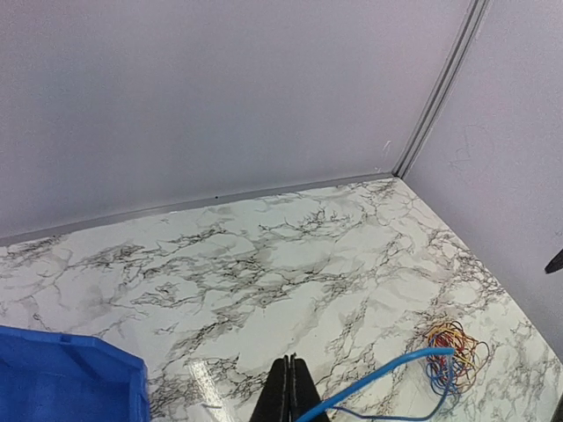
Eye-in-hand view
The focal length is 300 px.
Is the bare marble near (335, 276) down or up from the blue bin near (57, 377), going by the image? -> up
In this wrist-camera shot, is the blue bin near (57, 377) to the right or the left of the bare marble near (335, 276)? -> left
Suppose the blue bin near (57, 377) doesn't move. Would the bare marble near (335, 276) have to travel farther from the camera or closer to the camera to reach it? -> closer
